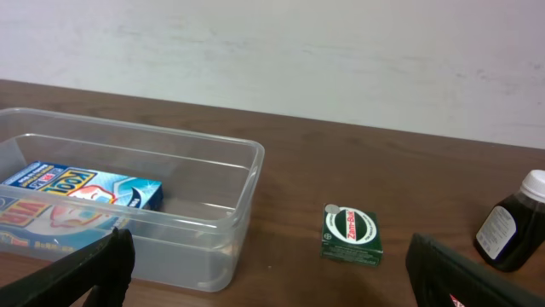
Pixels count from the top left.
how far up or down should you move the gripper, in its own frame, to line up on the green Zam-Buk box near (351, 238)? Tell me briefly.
Shift 13.2 cm down.
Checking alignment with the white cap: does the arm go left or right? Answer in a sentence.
To grasp the white cap, the jaws have to slide right.
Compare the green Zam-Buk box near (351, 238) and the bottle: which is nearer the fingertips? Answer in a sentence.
The hand is nearer to either the green Zam-Buk box or the bottle, and that one is the green Zam-Buk box.
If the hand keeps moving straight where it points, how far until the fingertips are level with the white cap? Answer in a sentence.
The approach depth from the fingertips to the white cap is about 15.8 cm.
